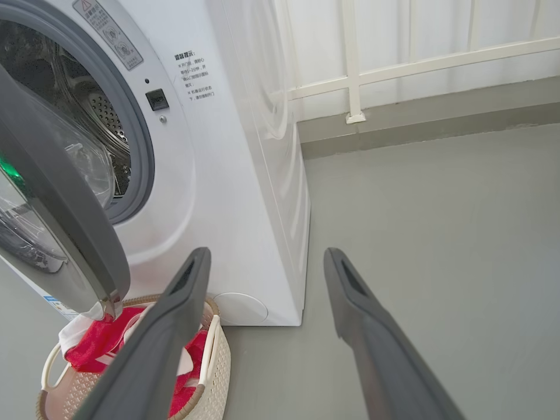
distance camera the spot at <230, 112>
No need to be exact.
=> Looks like 310 mm.
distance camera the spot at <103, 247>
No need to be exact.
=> Looks like 235 mm.
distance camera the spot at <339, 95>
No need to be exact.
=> Looks like 1162 mm.
